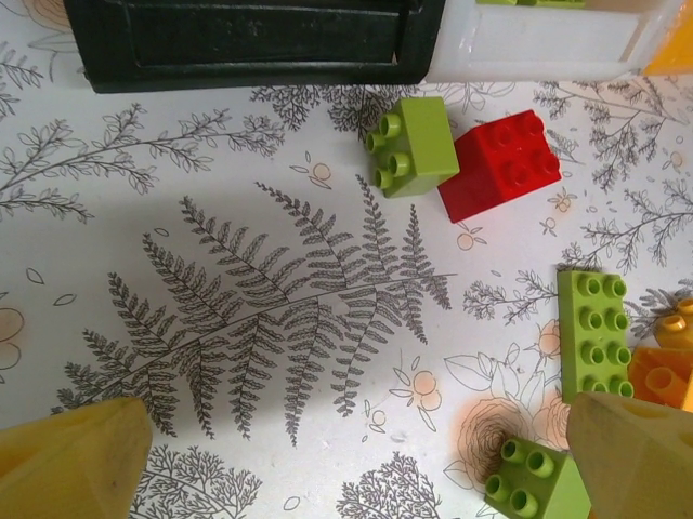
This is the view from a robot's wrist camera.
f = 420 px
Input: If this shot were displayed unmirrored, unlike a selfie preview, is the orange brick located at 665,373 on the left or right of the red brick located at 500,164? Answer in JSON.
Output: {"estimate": "right"}
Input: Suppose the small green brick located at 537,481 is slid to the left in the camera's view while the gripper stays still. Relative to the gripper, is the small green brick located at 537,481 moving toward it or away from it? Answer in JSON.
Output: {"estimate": "toward it"}
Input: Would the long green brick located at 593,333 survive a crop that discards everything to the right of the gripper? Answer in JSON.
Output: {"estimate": "no"}
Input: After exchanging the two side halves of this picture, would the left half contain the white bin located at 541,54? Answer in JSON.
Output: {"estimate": "yes"}
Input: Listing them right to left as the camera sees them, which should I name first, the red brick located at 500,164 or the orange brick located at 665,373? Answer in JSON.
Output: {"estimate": "the orange brick"}
